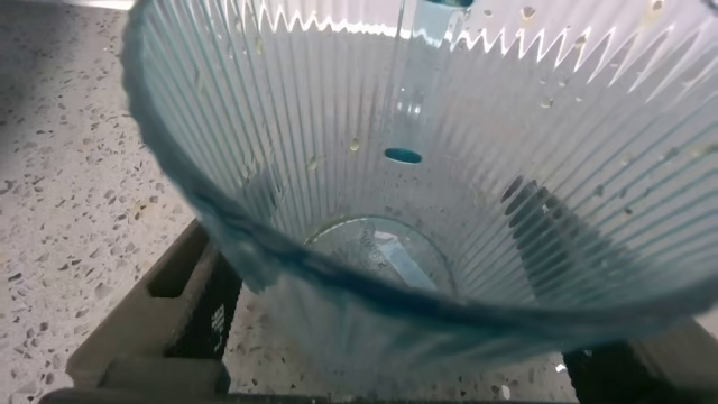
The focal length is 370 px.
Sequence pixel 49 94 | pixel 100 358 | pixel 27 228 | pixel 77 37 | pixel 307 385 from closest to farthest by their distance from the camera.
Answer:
pixel 100 358 < pixel 307 385 < pixel 27 228 < pixel 49 94 < pixel 77 37

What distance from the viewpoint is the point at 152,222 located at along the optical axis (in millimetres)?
146

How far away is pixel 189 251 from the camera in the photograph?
0.085m

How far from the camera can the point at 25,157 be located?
0.518ft

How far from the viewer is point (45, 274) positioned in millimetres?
131

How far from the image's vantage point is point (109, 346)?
2.52 inches

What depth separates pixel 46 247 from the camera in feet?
0.448

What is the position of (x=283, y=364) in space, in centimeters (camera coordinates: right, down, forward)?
(-2.5, 5.3, 12.2)

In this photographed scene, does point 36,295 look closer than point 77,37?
Yes

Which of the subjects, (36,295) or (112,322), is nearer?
(112,322)

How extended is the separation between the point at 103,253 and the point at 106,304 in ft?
0.070

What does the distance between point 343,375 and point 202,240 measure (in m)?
0.068

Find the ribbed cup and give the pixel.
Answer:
(426, 134)

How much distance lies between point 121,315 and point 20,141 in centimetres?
15.0

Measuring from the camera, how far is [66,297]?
127 millimetres

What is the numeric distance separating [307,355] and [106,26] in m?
0.223

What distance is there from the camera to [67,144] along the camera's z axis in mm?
163

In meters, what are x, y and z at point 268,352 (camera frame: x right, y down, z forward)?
(-0.030, 0.050, 0.123)
